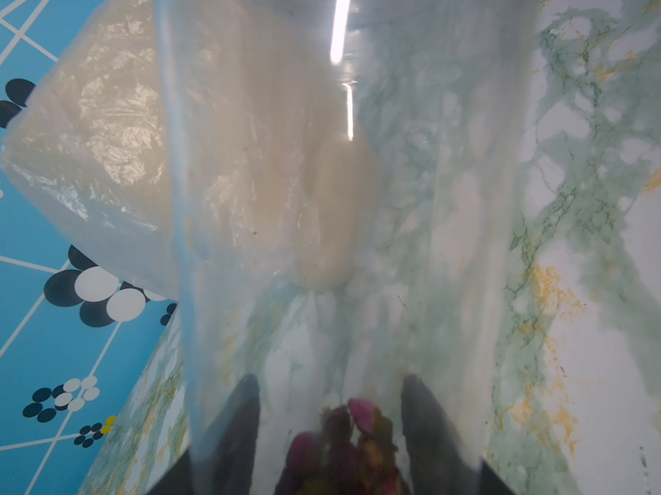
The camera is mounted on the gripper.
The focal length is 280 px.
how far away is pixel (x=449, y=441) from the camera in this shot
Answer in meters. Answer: 0.068 m
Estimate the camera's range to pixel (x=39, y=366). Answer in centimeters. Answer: 42.9 cm
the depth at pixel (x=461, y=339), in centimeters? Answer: 23.0 cm
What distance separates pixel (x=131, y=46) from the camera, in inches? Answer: 4.7 in
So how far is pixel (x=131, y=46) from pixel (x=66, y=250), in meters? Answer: 0.451 m
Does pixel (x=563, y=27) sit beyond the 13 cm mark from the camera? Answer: yes
